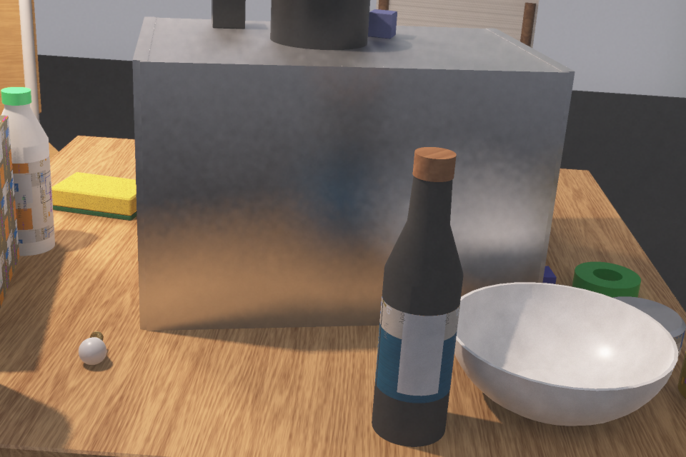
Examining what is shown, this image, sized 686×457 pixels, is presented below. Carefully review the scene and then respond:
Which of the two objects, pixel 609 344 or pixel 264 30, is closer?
pixel 609 344

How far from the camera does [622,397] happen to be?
68.7 cm

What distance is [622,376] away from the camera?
796 mm

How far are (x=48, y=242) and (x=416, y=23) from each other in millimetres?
1582

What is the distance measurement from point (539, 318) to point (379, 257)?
162 millimetres

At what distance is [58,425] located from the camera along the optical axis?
2.319ft

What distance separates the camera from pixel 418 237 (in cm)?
65.8

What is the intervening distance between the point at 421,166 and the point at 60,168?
0.790 m

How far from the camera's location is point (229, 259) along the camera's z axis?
2.768 ft

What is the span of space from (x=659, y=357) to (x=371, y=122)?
323 millimetres

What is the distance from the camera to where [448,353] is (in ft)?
2.260

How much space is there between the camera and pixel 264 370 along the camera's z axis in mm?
803

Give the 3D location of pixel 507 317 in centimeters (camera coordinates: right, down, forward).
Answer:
(15.5, 8.3, 84.9)

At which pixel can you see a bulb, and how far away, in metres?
[93, 349], 0.782 metres

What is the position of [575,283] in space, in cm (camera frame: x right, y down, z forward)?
(25.6, 6.0, 99.6)

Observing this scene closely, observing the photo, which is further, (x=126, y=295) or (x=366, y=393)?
(x=126, y=295)

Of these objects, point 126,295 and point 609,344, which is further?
point 126,295

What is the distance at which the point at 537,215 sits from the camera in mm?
877

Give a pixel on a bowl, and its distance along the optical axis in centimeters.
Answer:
[562, 352], 83.9 centimeters
